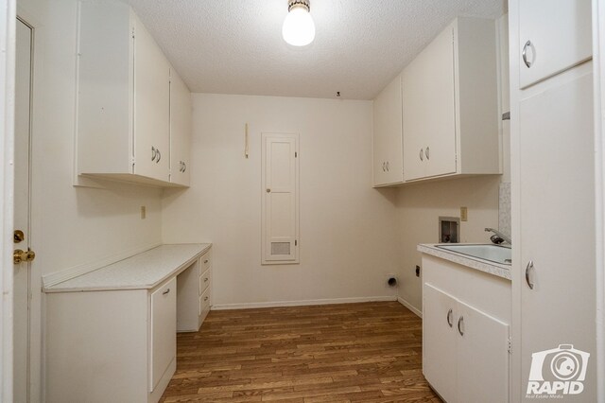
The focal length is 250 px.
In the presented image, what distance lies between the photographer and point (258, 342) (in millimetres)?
2205

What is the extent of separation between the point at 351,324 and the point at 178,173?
2.29 meters

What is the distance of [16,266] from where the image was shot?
122 cm

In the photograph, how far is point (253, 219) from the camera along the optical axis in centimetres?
298

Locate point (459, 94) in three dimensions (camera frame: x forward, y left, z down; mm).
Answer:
(1712, -1077, -734)

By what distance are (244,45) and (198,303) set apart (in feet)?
7.69

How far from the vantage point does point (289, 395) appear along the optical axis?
158 cm

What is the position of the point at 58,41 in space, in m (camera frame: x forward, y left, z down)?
(1.46, 1.43, -0.94)

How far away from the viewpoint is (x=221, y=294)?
292 cm

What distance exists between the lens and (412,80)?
88.0 inches

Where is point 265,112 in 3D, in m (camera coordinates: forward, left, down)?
(2.99, 0.45, -1.07)

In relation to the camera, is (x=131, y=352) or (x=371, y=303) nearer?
(x=131, y=352)

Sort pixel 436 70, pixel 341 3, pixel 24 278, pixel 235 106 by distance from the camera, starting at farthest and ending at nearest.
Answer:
pixel 235 106, pixel 436 70, pixel 341 3, pixel 24 278

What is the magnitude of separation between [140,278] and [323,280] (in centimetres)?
205

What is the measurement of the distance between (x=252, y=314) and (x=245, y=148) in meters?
1.89

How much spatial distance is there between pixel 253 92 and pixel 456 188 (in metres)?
2.34

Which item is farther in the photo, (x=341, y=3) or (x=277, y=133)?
(x=277, y=133)

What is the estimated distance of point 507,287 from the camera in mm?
1085

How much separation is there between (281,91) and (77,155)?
2.00m

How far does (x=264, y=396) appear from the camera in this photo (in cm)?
158

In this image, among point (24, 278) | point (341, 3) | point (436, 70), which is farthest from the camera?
point (436, 70)

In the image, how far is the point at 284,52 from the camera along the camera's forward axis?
6.97ft

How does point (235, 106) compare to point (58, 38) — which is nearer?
point (58, 38)
